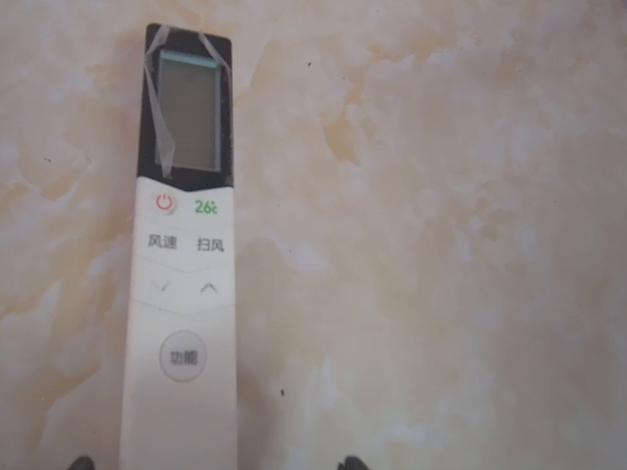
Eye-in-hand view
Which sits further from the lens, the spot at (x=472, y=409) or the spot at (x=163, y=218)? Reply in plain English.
The spot at (x=472, y=409) is deeper.

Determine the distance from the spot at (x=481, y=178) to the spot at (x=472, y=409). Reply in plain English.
About 96 millimetres.

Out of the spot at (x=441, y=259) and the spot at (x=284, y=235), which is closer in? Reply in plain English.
The nearer one is the spot at (x=284, y=235).

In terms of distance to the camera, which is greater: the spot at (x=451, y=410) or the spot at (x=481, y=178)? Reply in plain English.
My answer is the spot at (x=481, y=178).

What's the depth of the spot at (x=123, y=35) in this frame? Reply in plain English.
It's roughly 138 millimetres from the lens.

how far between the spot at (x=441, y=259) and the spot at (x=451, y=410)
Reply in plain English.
Just about 55 millimetres.

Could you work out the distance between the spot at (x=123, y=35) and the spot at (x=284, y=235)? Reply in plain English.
Approximately 96 millimetres.

